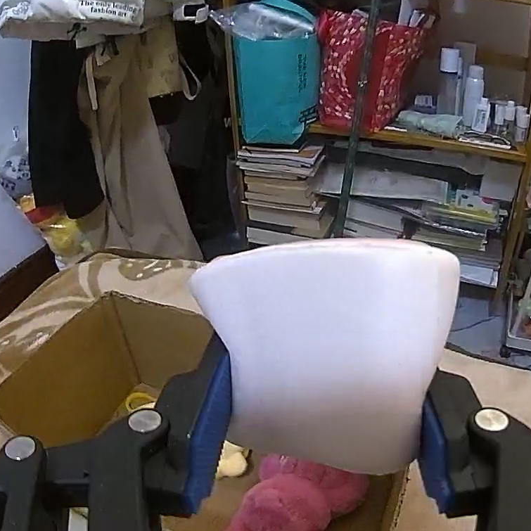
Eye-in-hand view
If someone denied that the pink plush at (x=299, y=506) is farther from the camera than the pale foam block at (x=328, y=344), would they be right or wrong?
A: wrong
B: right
A: wrong
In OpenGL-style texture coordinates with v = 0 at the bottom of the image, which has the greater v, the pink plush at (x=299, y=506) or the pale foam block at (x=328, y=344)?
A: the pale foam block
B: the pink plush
A: the pale foam block
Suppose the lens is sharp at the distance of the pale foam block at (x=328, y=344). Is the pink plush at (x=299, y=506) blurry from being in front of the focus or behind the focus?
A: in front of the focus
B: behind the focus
B: behind the focus
